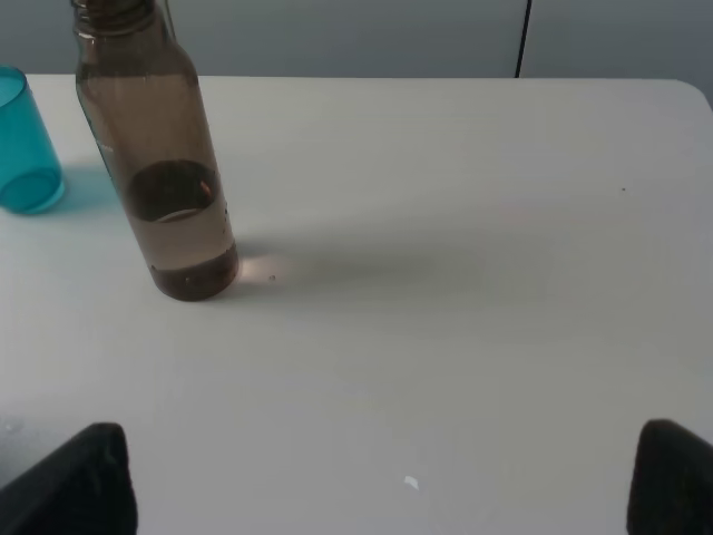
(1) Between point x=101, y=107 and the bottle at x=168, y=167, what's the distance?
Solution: 0.049 m
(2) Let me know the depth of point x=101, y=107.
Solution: 0.346 m
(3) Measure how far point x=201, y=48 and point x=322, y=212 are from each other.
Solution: 0.359 m
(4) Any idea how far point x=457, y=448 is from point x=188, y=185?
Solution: 0.218 m
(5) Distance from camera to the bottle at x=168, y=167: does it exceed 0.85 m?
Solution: no
